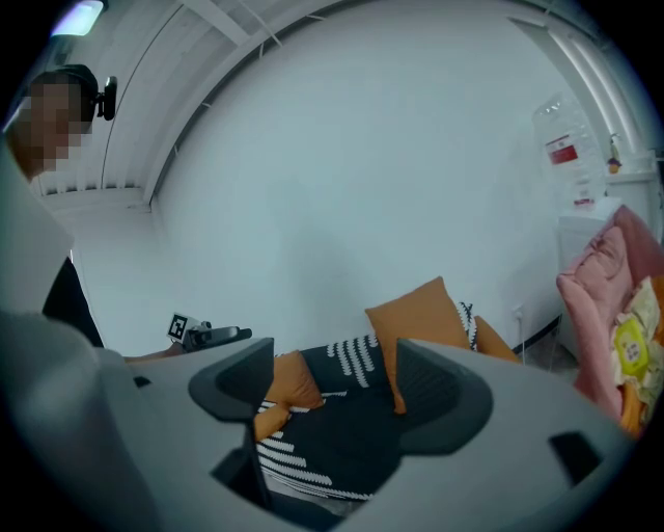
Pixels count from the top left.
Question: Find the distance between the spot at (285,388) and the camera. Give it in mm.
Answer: ~760 mm

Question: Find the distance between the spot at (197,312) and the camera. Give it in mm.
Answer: ~1304 mm

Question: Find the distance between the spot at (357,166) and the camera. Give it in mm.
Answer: ~620 mm

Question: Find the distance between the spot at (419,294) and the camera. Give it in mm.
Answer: ~627 mm

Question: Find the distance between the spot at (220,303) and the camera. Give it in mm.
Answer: ~1108 mm

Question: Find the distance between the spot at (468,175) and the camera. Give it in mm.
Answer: ~489 mm

